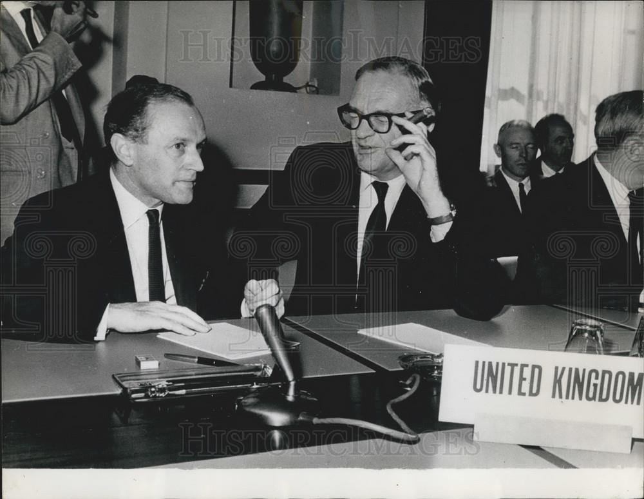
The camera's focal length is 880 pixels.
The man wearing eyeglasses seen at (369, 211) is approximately 1.8 ft in width.
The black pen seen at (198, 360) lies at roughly 4.3 ft from the camera.
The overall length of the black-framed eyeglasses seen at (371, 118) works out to 0.6 ft.
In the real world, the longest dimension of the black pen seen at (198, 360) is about 0.4 ft.
